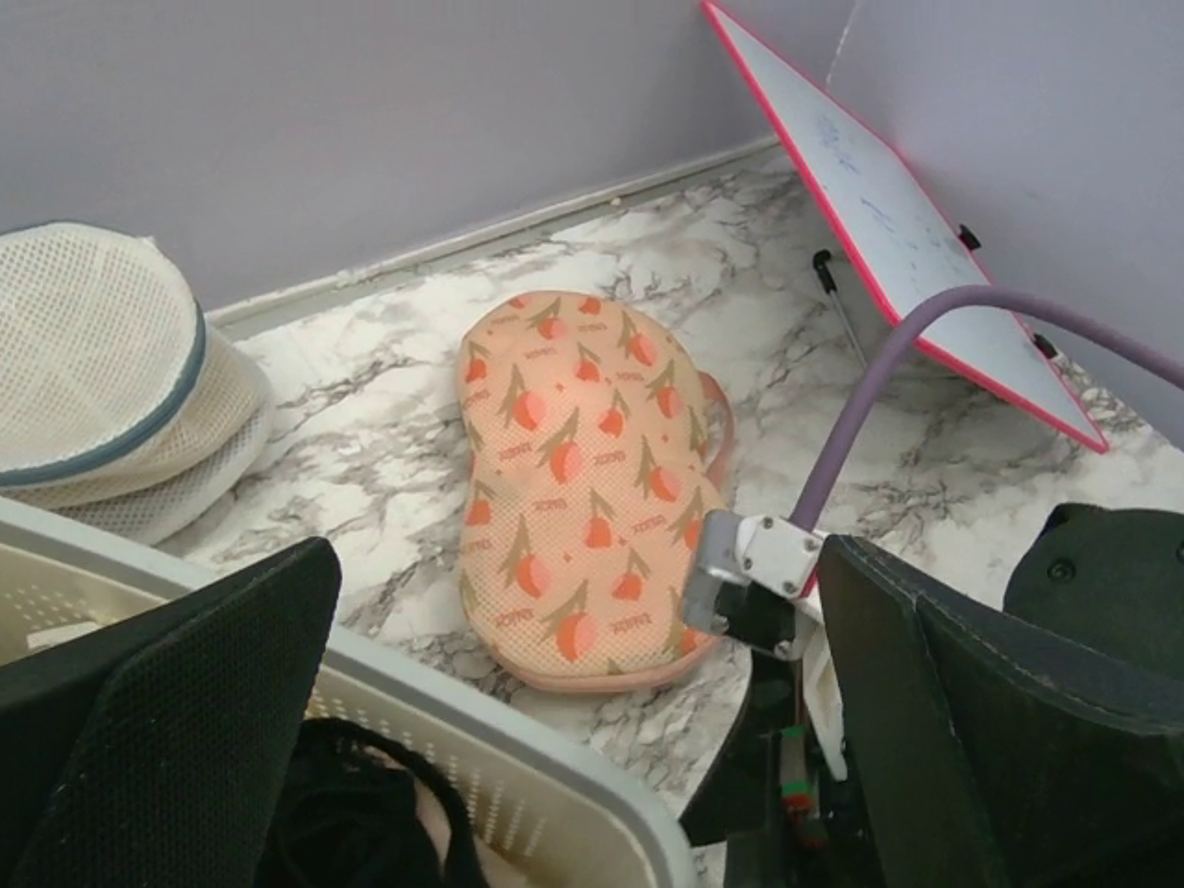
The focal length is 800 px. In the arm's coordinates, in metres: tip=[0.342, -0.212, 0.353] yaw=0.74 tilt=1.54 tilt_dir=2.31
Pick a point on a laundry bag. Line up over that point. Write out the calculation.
Laundry bag: pixel (594, 491)
Where the gripper would land: (523, 783)
Error right in the picture ≈ 0.042 m
Error up in the picture ≈ 0.221 m
Picture right, in the arm's axes = (cos(yaw), sin(yaw)) = (cos(0.74), sin(0.74)) = (0.738, 0.674)
Picture up, in the arm's axes = (-sin(yaw), cos(yaw)) = (-0.674, 0.738)
Move = error right × picture right + error up × picture up = 0.042 × (0.738, 0.674) + 0.221 × (-0.674, 0.738) = (-0.118, 0.191) m
Goal = tip + move = (0.342, -0.212) + (-0.118, 0.191) = (0.224, -0.021) m
Distance to move = √((-0.118)² + 0.191²) = 0.225 m
Lined up to begin with (within 0.02 m)? 0.225 ≥ 0.02, so no
